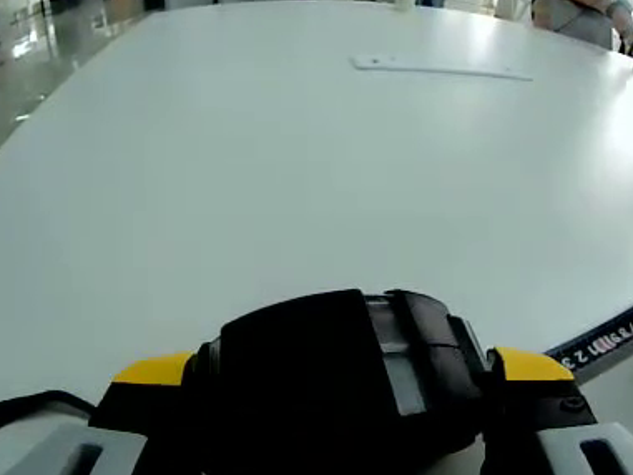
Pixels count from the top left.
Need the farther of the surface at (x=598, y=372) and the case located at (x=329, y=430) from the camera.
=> surface at (x=598, y=372)
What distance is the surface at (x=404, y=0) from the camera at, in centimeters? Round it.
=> 77
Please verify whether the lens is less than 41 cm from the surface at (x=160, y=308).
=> yes
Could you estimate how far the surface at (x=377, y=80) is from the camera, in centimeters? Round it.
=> 40
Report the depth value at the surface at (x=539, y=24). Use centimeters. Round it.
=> 102
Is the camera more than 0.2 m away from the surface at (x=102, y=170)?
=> yes
